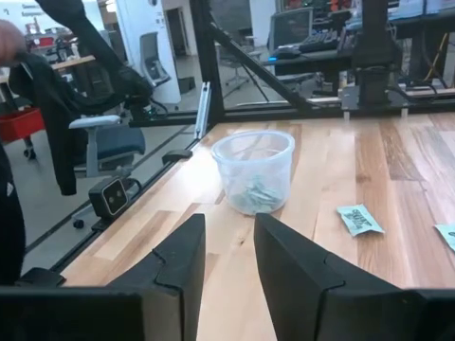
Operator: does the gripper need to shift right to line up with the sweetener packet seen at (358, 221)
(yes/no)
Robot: yes
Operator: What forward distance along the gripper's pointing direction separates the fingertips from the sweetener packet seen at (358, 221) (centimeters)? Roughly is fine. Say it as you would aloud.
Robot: twenty-one centimetres
